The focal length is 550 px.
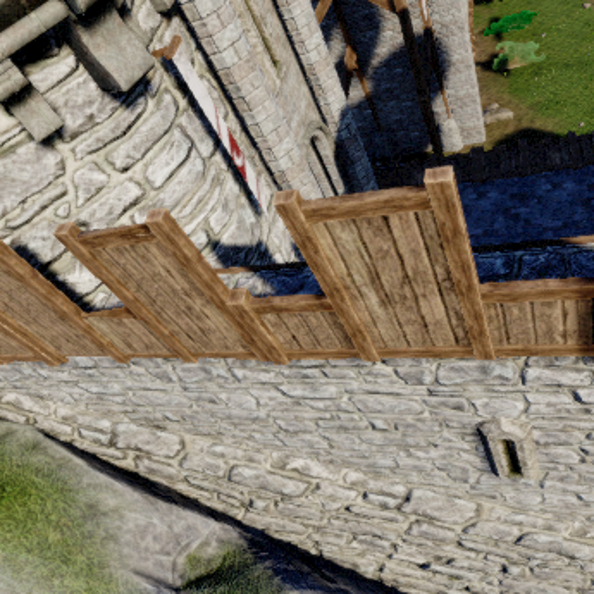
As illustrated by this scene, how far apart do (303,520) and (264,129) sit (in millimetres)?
6401

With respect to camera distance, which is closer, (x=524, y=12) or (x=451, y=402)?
(x=451, y=402)

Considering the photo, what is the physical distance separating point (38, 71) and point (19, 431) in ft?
18.9

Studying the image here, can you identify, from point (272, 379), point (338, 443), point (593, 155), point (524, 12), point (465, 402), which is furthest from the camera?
point (524, 12)

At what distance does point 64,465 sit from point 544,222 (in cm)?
981

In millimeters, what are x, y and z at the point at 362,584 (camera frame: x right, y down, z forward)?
(1164, 5151, 10674)

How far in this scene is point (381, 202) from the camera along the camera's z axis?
3.51 metres

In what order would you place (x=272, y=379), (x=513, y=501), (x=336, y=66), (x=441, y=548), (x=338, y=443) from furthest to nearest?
(x=336, y=66)
(x=441, y=548)
(x=513, y=501)
(x=338, y=443)
(x=272, y=379)

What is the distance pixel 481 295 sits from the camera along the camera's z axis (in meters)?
4.17

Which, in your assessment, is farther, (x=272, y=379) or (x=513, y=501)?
(x=513, y=501)

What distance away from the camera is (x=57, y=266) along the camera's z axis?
6442 mm

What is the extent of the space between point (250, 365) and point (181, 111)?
3266 millimetres

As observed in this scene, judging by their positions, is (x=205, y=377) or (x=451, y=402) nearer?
(x=451, y=402)

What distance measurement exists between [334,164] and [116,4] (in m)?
7.23

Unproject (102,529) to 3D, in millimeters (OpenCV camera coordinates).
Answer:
(-2781, 3253, 8154)

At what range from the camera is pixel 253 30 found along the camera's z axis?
824cm

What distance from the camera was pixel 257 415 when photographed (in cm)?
727

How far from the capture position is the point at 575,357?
4728 mm

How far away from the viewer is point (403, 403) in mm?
6133

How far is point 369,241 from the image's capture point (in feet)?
12.8

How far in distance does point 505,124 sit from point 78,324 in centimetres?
1998

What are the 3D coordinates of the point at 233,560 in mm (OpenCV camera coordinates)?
(-1013, 4045, 9053)

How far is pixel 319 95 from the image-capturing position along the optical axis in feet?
35.1
